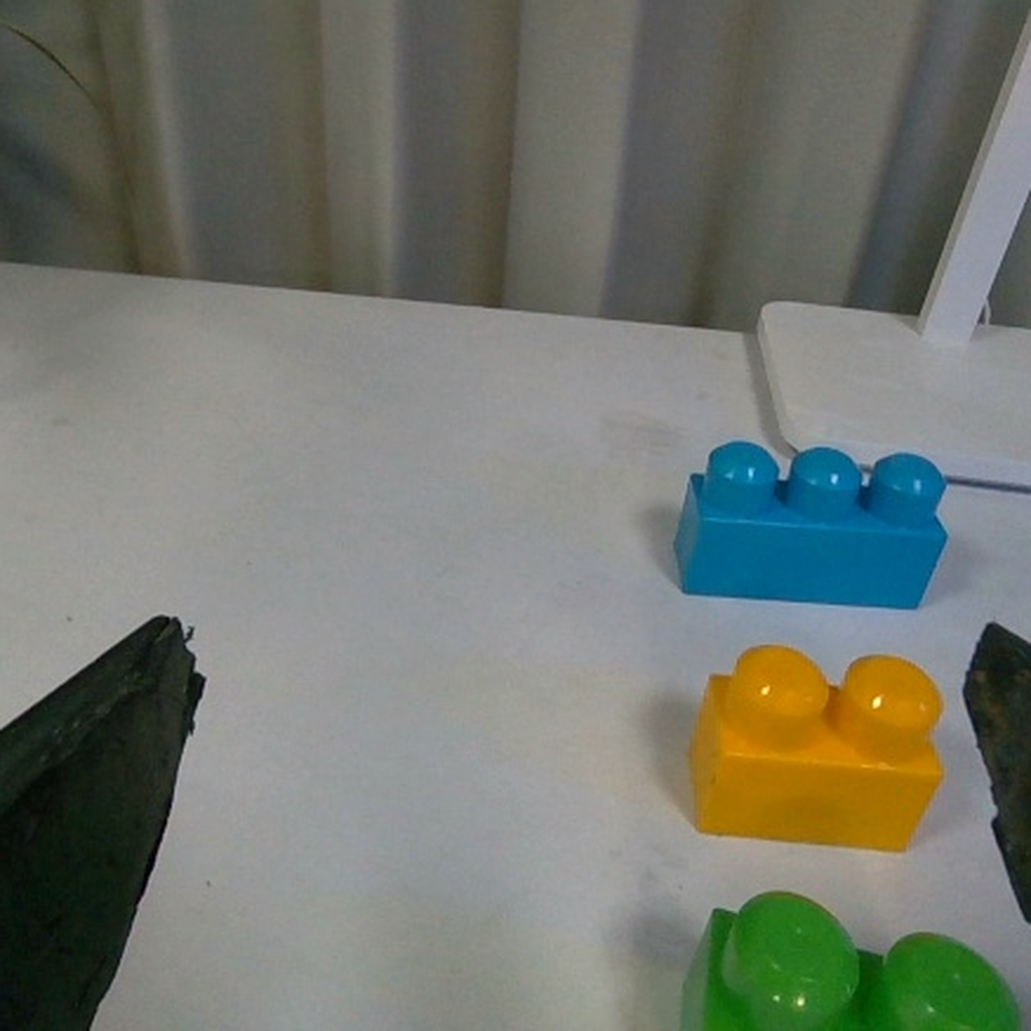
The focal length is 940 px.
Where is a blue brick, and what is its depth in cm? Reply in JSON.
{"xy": [813, 523], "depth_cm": 36.0}
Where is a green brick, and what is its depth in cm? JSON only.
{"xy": [857, 973], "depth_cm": 20.3}
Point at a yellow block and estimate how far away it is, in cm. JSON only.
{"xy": [817, 752], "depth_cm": 26.7}
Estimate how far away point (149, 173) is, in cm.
64.1
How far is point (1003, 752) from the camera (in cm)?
9.3
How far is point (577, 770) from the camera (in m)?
0.306
